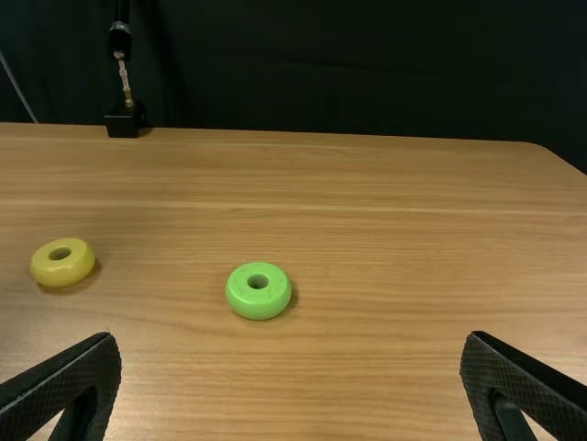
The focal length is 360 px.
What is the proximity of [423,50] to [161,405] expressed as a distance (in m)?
0.626

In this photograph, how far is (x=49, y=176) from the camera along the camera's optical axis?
1.468 ft

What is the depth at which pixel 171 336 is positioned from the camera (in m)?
0.265

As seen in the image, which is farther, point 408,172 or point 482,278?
point 408,172

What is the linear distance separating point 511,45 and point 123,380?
711 mm

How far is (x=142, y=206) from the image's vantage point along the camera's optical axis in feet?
1.320

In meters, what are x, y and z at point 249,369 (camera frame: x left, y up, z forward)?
(0.027, -0.102, 0.246)

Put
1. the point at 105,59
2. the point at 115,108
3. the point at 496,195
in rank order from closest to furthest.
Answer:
1. the point at 496,195
2. the point at 115,108
3. the point at 105,59

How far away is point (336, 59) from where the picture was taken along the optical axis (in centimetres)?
60.5

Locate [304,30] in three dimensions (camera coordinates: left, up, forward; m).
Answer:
(-0.027, 0.316, 0.584)

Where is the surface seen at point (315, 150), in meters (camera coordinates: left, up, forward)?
(-0.042, 0.109, 0.544)

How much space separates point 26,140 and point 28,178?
0.436 ft

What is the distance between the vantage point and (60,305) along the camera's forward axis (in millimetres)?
285

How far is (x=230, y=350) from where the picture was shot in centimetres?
25.8

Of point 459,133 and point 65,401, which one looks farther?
point 459,133

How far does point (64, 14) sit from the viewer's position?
566 mm

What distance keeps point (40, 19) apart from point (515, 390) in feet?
2.504

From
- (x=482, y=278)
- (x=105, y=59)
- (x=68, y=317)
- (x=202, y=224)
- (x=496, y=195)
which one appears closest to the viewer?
(x=68, y=317)

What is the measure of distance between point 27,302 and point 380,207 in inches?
14.10

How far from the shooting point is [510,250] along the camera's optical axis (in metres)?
0.368

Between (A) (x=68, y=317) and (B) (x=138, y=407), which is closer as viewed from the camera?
(B) (x=138, y=407)

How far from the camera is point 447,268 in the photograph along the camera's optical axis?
1.118ft

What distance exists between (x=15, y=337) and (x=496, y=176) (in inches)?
22.60
